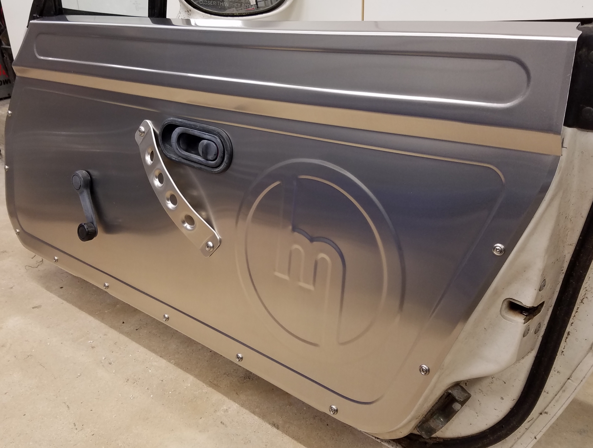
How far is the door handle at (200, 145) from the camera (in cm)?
67.3
